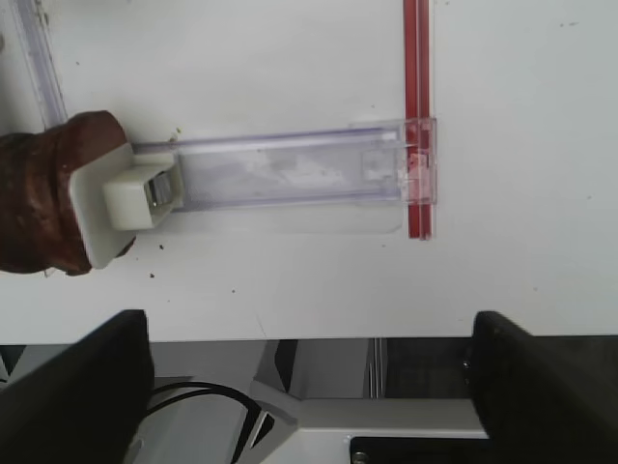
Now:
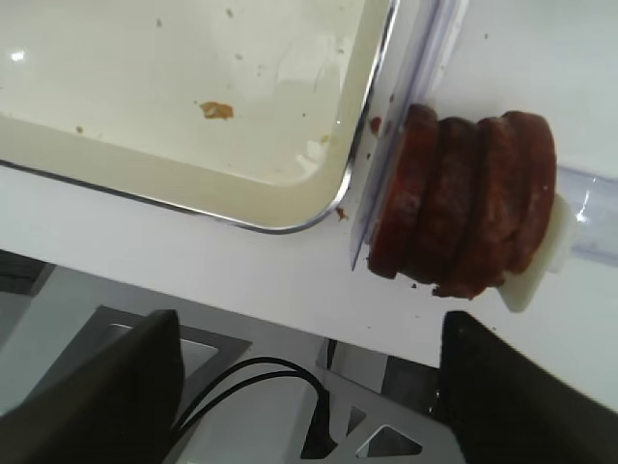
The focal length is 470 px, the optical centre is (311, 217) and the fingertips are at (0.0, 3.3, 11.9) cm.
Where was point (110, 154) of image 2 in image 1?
out of view
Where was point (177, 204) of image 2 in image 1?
out of view
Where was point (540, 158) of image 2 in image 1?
[63, 145]
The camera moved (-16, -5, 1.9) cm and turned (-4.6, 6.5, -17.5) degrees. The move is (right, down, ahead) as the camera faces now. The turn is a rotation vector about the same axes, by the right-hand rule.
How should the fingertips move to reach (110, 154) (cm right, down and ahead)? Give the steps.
Match in image 1: out of view, so can't triangulate
Estimated depth: about 19.9 cm
Right of the camera = (x - centre x) * depth / focal length = (110 - 311) * 19.9 / 470 = -8.5 cm
Down from the camera = (y - centre y) * depth / focal length = (154 - 217) * 19.9 / 470 = -2.7 cm
Offset = (right, down, depth) - fingertips = (-8.5, -2.7, 19.9) - (0.0, 3.3, 11.9) = (-8.5, -6.0, 8.0) cm
Between the fingers? no
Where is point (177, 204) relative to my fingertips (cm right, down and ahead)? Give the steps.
Match in image 1: out of view, so can't triangulate
Estimated depth: about 18.5 cm
Right of the camera = (x - centre x) * depth / focal length = (177 - 311) * 18.5 / 470 = -5.3 cm
Down from the camera = (y - centre y) * depth / focal length = (204 - 217) * 18.5 / 470 = -0.5 cm
Offset = (right, down, depth) - fingertips = (-5.3, -0.5, 18.5) - (0.0, 3.3, 11.9) = (-5.3, -3.8, 6.6) cm
Between the fingers? no
